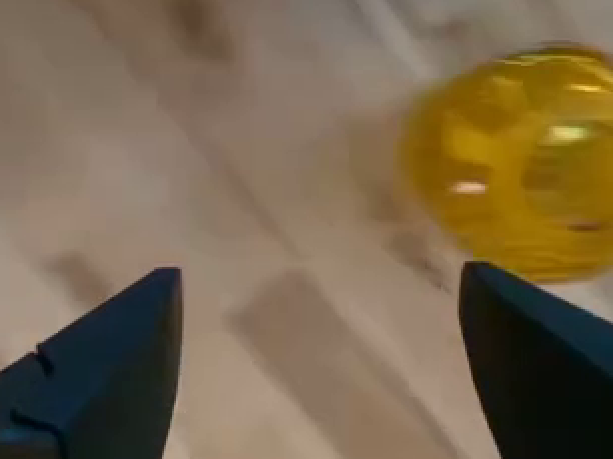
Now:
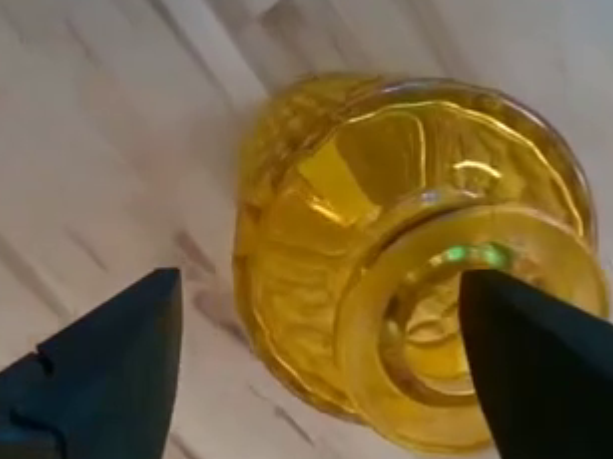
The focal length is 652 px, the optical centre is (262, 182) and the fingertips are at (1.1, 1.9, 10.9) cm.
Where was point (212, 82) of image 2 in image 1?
[405, 77]
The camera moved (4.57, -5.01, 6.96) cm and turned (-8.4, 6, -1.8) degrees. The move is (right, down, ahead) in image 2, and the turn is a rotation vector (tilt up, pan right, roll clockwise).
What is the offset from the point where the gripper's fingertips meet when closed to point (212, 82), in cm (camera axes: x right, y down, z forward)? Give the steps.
In image 1: (405, 77)
Lens distortion: small
Corrected for the turn = (405, 77) rotated by (8.4, -6, 1.8) degrees = (343, -18)
Parallax in x = 343 - 212 = 131 px
Pixels from centre = 343 - 262 = 81 px
Depth = (focal length · move right - pixels from centre · move ahead) / parallax = (652 · 4.57 - 81 · 6.96) / 131 = (2979.64 - 563.76) / 131 = 2415.88 / 131 = 18.4 cm
Right of the camera = (x - centre x) · depth / focal length = (212 - 262) · 18.4 / 652 = -1.4 cm
Down from the camera = (y - centre y) · depth / focal length = (82 - 182) · 18.4 / 652 = -2.8 cm
Offset = (right, down, depth) - fingertips = (-1.4, -2.8, 18.4) - (1.1, 1.9, 10.9) = (-2.5, -4.7, 7.5) cm
Is that point where the fingertips would close? no
